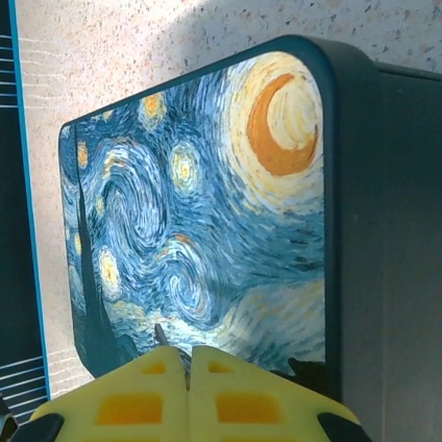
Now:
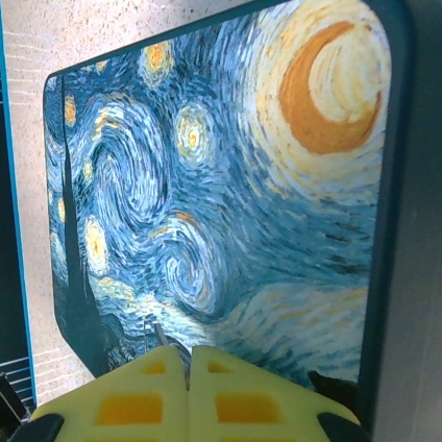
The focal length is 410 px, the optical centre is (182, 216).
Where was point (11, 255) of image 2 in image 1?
[26, 256]
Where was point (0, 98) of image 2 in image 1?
[15, 102]
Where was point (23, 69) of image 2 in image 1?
[38, 73]
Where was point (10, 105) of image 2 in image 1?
[25, 109]
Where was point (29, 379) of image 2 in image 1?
[43, 379]
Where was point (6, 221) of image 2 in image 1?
[21, 222]
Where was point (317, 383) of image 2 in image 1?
on the gripper
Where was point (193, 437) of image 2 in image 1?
on the gripper
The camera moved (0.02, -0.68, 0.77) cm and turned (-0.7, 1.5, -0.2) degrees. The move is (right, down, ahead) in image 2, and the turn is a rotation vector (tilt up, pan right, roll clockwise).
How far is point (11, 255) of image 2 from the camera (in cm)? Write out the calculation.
Match in image 1: (26, 256)
Lens distortion: small
Without the rotation = (26, 256) rotated by (0.7, -1.5, 0.2) degrees = (14, 251)
Parallax in y = 251 - 255 = -4 px, too small to triangulate
Estimated depth ≈ 67.6 cm
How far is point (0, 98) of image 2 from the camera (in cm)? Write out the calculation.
Match in image 1: (15, 102)
Lens distortion: small
Without the rotation = (15, 102) rotated by (0.7, -1.5, 0.2) degrees = (2, 95)
Parallax in y = 95 - 98 = -3 px, too small to triangulate
Estimated depth ≈ 64.9 cm
